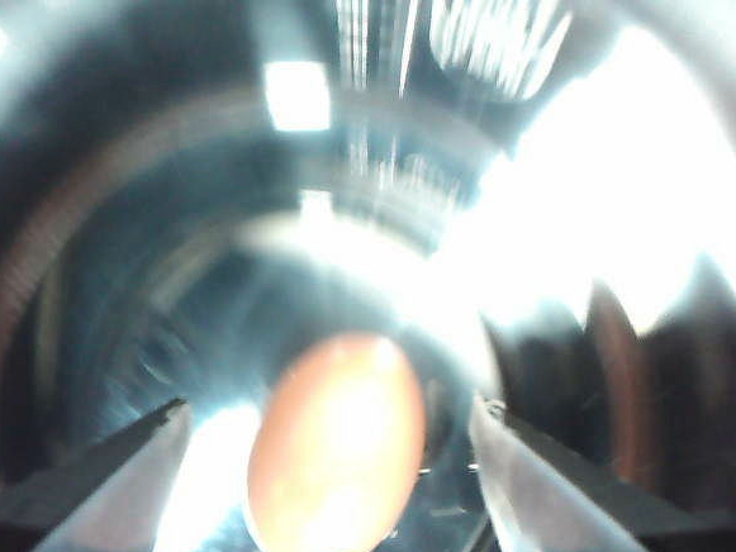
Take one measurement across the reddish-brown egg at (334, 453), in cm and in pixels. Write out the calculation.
Physical size: about 4.8 cm
Edges: (259, 427), (415, 481)
Size in pixels = sqrt((415 - 259)^2 + (481 - 427)^2) = 165 px
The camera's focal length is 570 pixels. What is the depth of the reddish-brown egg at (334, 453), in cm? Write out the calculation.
Depth = focal length * physical size / size in pixels = 570 * 4.8 / 165 = 16.6 cm
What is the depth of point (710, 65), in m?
0.117
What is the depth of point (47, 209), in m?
0.157
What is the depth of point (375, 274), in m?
0.192
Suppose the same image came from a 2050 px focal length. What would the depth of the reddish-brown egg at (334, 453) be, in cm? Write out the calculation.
Depth = focal length * physical size / size in pixels = 2050 * 4.8 / 165 = 59.6 cm
